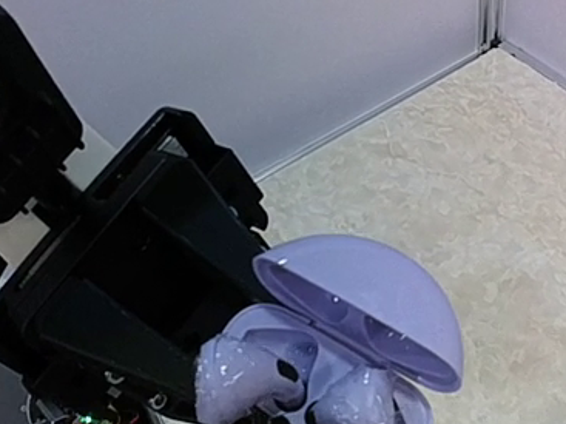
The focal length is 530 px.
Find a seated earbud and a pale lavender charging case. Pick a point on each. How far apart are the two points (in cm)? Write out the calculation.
Seated earbud: pixel (239, 373), depth ≈ 9.1 cm
Pale lavender charging case: pixel (349, 292), depth ≈ 9.0 cm
Offset in the image plane ≈ 2.5 cm
Depth offset = 9.1 - 9.0 = 0.1 cm
Straight-line distance = √(offset in the image plane² + depth offset²) = √(2.5² + 0.1²) = 2.5 cm
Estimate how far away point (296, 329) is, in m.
0.103
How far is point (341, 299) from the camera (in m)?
0.090
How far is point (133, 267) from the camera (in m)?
0.155
